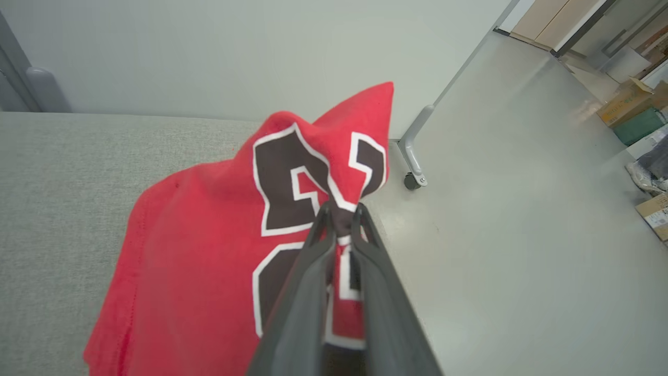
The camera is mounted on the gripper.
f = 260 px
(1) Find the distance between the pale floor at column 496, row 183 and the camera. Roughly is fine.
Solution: 118 centimetres
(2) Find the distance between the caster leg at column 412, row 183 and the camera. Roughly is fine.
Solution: 94 centimetres
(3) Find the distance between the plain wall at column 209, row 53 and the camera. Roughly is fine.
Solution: 51 centimetres
